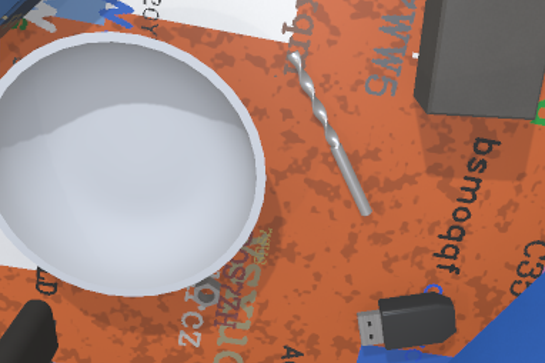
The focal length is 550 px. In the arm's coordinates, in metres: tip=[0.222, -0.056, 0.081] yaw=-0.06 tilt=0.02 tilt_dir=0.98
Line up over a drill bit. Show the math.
Drill bit: at (331, 137)
Where the gripper would land: (323, 129)
Error right in the image ≈ 0.003 m
Error up in the image ≈ -0.003 m
Image right, in the arm's axes = (cos(yaw), sin(yaw)) = (cos(-0.06), sin(-0.06)) = (0.998, -0.060)
Image up, in the arm's axes = (-sin(yaw), cos(yaw)) = (0.060, 0.998)
Move = error right × image right + error up × image up = 0.003 × (0.998, -0.060) + (-0.003) × (0.060, 0.998) = (0.003, -0.003) m
Target = tip + move = (0.222, -0.056) + (0.003, -0.003) = (0.225, -0.059) m
Length of the move = √(0.003² + (-0.003)²) = 0.004 m
Lined up to begin with (within 0.02 m)? 0.004 < 0.02, so yes
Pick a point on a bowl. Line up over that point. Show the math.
Bowl: at (120, 163)
Where the gripper would land: (323, 129)
Error right in the image ≈ -0.072 m
Error up in the image ≈ -0.010 m
Image right, in the arm's axes = (cos(yaw), sin(yaw)) = (cos(-0.06), sin(-0.06)) = (0.998, -0.060)
Image up, in the arm's axes = (-sin(yaw), cos(yaw)) = (0.060, 0.998)
Move = error right × image right + error up × image up = -0.072 × (0.998, -0.060) + (-0.010) × (0.060, 0.998) = (-0.072, -0.006) m
Target = tip + move = (0.222, -0.056) + (-0.072, -0.006) = (0.150, -0.062) m
Length of the move = √((-0.072)² + (-0.006)²) = 0.072 m
Lined up to begin with (within 0.02 m)? 0.072 ≥ 0.02, so no
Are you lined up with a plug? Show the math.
Plug: at (408, 320)
Where the gripper would land: (323, 129)
Error right in the image ≈ 0.033 m
Error up in the image ≈ -0.075 m
Image right, in the arm's axes = (cos(yaw), sin(yaw)) = (cos(-0.06), sin(-0.06)) = (0.998, -0.060)
Image up, in the arm's axes = (-sin(yaw), cos(yaw)) = (0.060, 0.998)
Move = error right × image right + error up × image up = 0.033 × (0.998, -0.060) + (-0.075) × (0.060, 0.998) = (0.028, -0.077) m
Target = tip + move = (0.222, -0.056) + (0.028, -0.077) = (0.250, -0.133) m
Length of the move = √(0.028² + (-0.077)²) = 0.082 m
Lined up (within 0.02 m)? 0.082 ≥ 0.02, so no
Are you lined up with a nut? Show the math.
Nut: at (207, 297)
Where the gripper would land: (323, 129)
Error right in the image ≈ -0.045 m
Error up in the image ≈ -0.069 m
Image right, in the arm's axes = (cos(yaw), sin(yaw)) = (cos(-0.06), sin(-0.06)) = (0.998, -0.060)
Image up, in the arm's axes = (-sin(yaw), cos(yaw)) = (0.060, 0.998)
Move = error right × image right + error up × image up = -0.045 × (0.998, -0.060) + (-0.069) × (0.060, 0.998) = (-0.049, -0.066) m
Target = tip + move = (0.222, -0.056) + (-0.049, -0.066) = (0.173, -0.122) m
Length of the move = √((-0.049)² + (-0.066)²) = 0.082 m
Lined up (within 0.02 m)? 0.082 ≥ 0.02, so no
